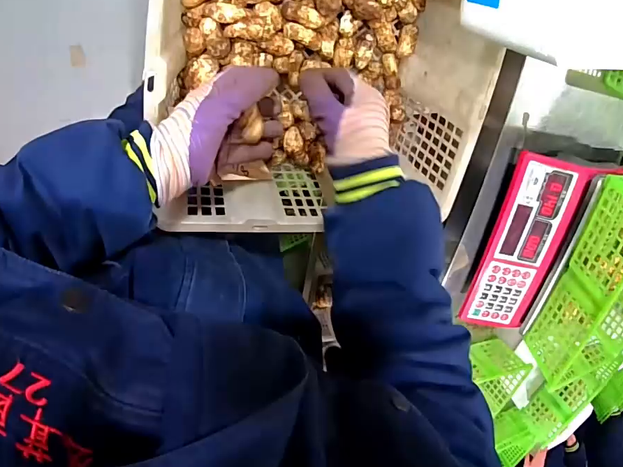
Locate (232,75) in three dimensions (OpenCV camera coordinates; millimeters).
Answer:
(-75, -147, 377)

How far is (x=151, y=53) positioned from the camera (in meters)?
0.32

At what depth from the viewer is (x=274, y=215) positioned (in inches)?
18.18

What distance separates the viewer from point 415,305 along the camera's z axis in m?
0.36

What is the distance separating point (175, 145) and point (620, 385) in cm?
171.8

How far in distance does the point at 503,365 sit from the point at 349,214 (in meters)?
0.56

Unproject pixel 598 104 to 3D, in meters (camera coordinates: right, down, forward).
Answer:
(0.438, -0.193, 0.528)

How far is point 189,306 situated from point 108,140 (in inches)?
6.00

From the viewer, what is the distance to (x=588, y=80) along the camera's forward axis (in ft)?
1.62

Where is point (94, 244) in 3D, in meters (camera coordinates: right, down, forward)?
(-0.169, 0.010, 0.304)

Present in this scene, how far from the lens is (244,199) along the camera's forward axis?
47.2 centimetres

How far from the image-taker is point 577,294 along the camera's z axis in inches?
20.18

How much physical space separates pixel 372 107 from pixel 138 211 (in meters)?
0.23

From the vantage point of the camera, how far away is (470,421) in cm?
31.3

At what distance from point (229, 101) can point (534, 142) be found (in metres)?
0.43

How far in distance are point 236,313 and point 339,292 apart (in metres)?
0.10

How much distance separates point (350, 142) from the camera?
38.5cm

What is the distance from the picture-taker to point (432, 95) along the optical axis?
1.679 ft
